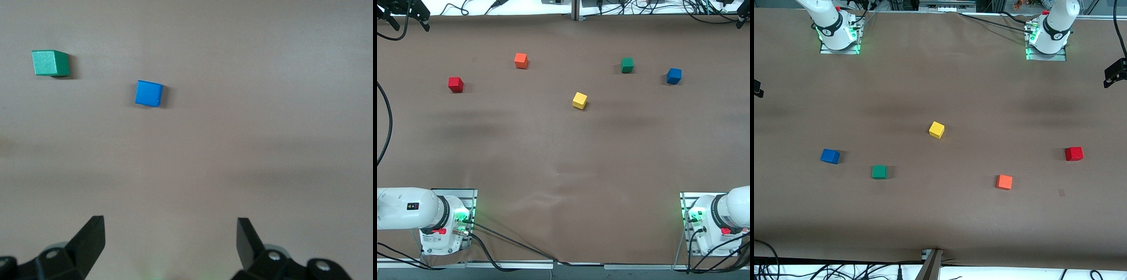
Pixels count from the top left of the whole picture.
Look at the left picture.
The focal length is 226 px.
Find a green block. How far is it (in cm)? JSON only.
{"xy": [51, 62], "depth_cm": 46.3}
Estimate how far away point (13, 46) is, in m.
0.504
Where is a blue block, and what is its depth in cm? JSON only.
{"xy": [148, 93], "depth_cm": 47.5}
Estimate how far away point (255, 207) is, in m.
0.582
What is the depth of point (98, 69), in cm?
51.2
